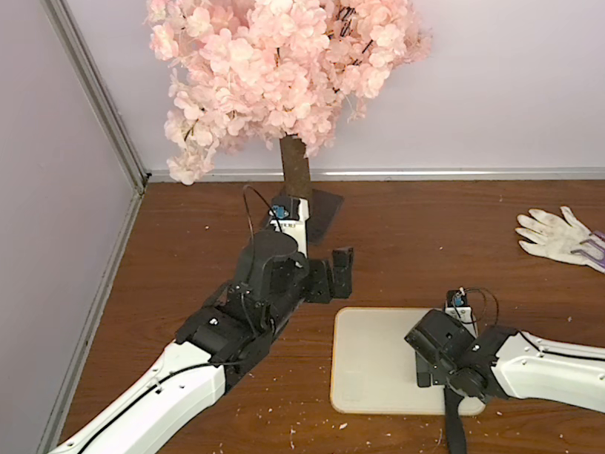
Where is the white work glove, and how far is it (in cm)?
(543, 233), 112.3 cm
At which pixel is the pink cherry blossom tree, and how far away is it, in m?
(271, 63), 0.659 m
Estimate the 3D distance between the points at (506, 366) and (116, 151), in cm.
96.2
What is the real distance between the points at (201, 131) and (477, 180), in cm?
64.2
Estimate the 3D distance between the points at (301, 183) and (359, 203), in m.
0.18
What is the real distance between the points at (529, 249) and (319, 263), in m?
0.56
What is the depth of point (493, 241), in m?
1.11
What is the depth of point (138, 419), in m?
0.48
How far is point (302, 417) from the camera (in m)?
0.89
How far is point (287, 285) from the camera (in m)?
0.61
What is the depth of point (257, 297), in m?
0.58
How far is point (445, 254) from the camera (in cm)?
110.3
